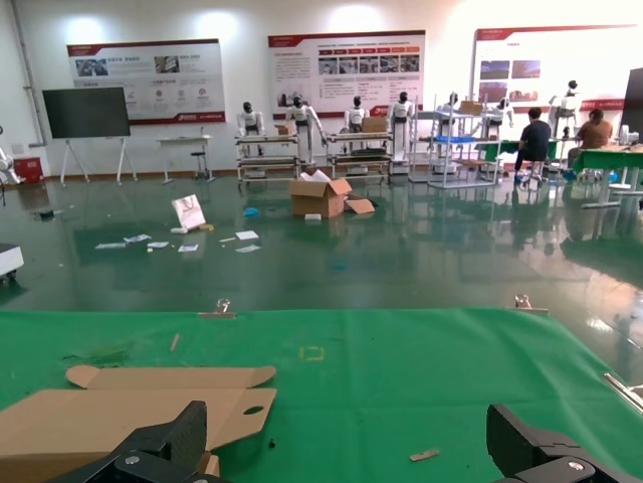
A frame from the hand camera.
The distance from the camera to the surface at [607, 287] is 295.9 centimeters.
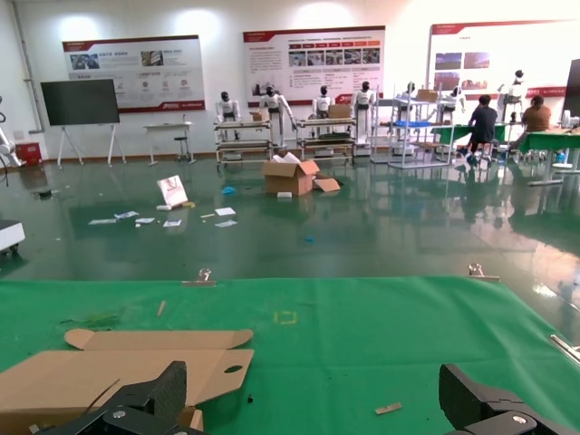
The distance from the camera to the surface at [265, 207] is 431.2 centimeters.
